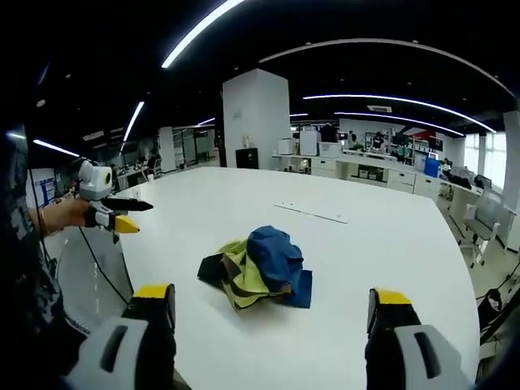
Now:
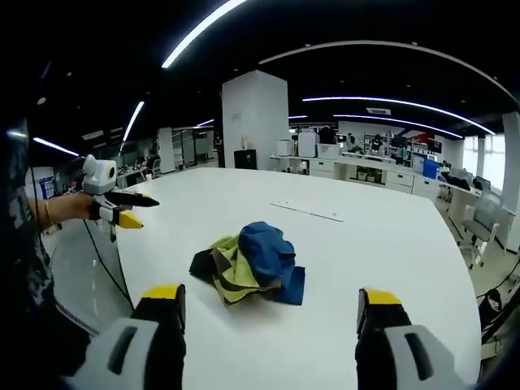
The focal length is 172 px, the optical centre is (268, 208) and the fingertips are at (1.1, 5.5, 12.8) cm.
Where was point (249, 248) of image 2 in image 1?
[258, 253]
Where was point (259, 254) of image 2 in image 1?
[268, 259]
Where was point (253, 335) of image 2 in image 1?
[263, 339]
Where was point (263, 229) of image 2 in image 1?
[271, 234]
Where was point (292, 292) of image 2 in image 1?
[301, 296]
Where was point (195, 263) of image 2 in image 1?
[203, 268]
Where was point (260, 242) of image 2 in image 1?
[269, 247]
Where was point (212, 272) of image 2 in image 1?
[221, 277]
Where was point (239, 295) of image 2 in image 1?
[249, 300]
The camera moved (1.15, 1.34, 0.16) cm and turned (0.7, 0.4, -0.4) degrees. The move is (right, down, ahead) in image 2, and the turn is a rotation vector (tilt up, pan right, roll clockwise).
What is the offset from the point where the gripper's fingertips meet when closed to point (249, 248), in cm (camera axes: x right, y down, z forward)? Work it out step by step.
Same point in image 1: (258, 253)
Lens distortion: small
With the camera's turn undone = (258, 253) rotated by (-0.7, -0.4, 0.4) degrees = (256, 255)
Disparity in x = 256 - 249 = 7 px, too small to triangulate
Depth ≈ 29.3 cm
Right of the camera ≈ -3.4 cm
Down from the camera ≈ 6.9 cm
Offset = (right, down, depth) - fingertips = (-3.4, 6.9, 29.3) - (1.1, 5.5, 12.8) = (-4.5, 1.4, 16.5) cm
Between the fingers? no
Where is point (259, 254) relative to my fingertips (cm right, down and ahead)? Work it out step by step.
Same point in image 1: (268, 259)
Lens distortion: small
With the camera's turn undone = (268, 259) rotated by (-0.7, -0.4, 0.4) degrees = (266, 261)
Disparity in x = 266 - 259 = 7 px, too small to triangulate
Depth ≈ 27.9 cm
Right of the camera = (x - centre x) · depth / focal length = (259 - 268) · 27.9 / 172 = -1.5 cm
Down from the camera = (y - centre y) · depth / focal length = (254 - 208) · 27.9 / 172 = 7.5 cm
Offset = (right, down, depth) - fingertips = (-1.5, 7.5, 27.9) - (1.1, 5.5, 12.8) = (-2.6, 2.0, 15.1) cm
Between the fingers? no
